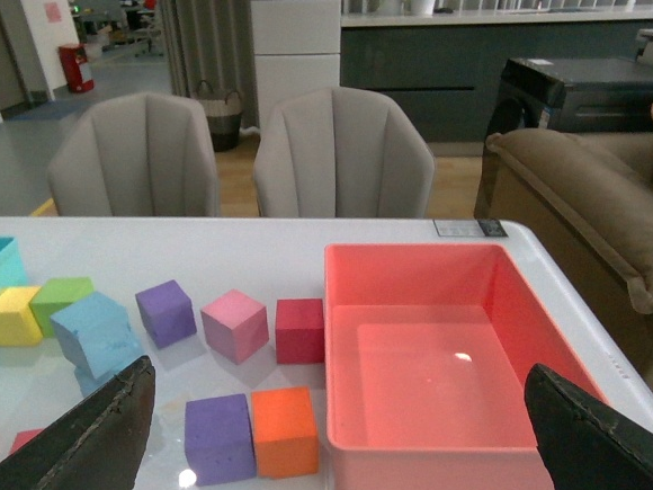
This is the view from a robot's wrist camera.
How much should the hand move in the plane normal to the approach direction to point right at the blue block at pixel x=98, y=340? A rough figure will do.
left by 23cm, down by 23cm
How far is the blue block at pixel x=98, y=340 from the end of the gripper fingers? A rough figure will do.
roughly 44cm
